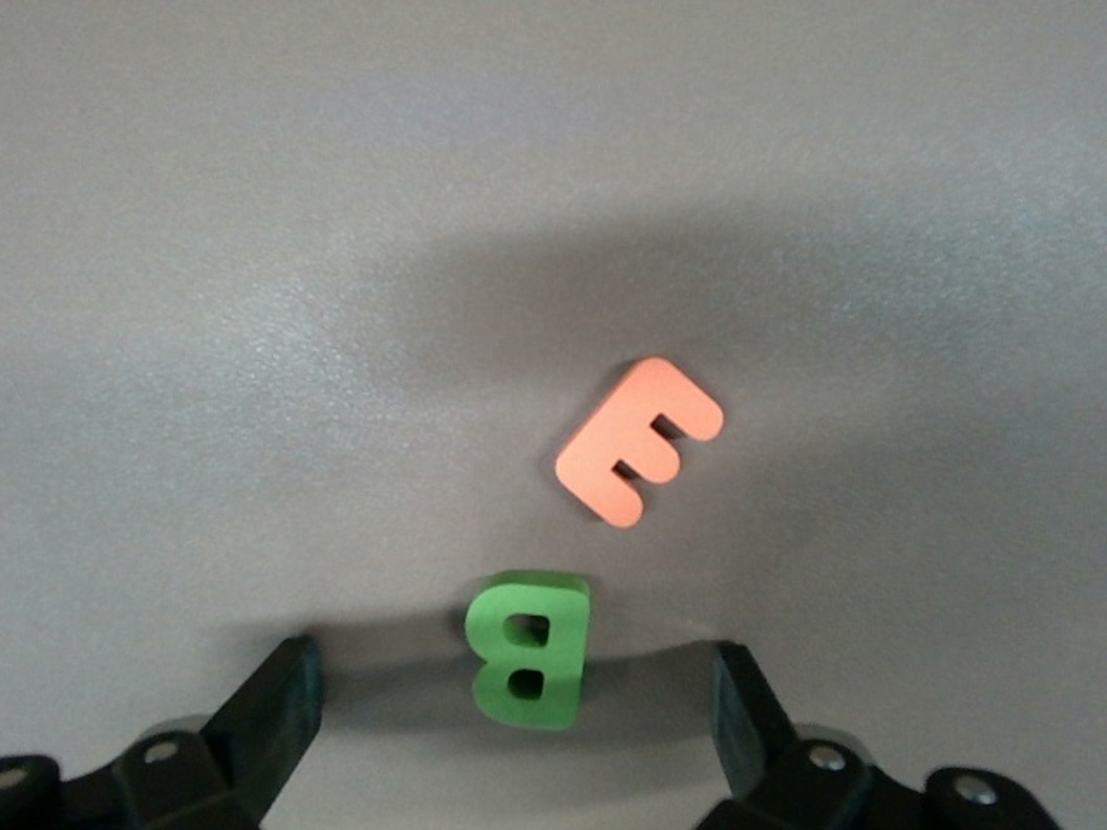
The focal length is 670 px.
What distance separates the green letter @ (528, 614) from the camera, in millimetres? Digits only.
147
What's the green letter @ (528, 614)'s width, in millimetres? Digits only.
24
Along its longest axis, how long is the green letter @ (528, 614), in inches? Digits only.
1.3
